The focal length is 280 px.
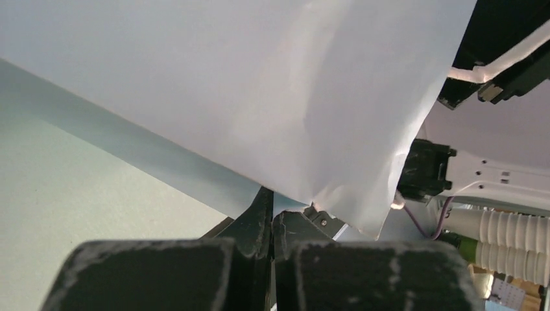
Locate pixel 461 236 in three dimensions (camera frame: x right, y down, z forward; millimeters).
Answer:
(516, 223, 769)

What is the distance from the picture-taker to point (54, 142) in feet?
0.727

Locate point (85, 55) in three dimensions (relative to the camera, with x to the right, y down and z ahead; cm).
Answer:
(-7.1, -3.8, 10.2)

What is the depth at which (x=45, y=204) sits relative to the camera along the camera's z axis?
22.0 centimetres

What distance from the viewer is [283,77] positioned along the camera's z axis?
11.1 centimetres

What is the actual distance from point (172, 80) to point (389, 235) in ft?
2.007

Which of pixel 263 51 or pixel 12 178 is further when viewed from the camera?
pixel 12 178

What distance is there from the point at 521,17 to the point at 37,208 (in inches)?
13.00

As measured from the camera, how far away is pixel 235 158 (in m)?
0.107

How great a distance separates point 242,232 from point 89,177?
8.54 inches

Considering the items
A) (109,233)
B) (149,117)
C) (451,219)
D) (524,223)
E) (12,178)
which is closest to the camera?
(149,117)

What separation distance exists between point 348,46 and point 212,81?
57mm

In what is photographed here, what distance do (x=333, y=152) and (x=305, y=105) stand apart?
2.1 centimetres

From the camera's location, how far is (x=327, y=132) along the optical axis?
0.110 metres

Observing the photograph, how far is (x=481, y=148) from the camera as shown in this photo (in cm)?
64.1

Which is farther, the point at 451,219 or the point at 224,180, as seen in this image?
the point at 451,219

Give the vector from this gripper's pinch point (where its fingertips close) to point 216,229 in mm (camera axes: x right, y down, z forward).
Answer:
(-68, 67, 177)

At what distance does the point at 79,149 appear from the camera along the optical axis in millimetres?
233

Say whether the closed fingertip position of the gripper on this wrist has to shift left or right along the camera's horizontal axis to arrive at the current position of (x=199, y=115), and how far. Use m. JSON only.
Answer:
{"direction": "left", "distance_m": 0.028}

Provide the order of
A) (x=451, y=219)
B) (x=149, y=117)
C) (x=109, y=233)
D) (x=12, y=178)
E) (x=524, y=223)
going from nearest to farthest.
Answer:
(x=149, y=117) < (x=12, y=178) < (x=109, y=233) < (x=524, y=223) < (x=451, y=219)

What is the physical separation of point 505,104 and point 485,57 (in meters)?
0.574

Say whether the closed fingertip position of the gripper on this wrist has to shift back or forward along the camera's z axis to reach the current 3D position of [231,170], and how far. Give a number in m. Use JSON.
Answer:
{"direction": "back", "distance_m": 0.042}

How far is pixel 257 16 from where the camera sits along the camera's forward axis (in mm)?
113

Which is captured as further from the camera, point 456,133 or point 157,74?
point 456,133

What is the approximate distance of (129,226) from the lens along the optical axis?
26.3cm

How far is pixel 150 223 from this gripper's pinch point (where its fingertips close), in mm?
183

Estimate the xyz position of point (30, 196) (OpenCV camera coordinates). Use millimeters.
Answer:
(-191, 31, 214)
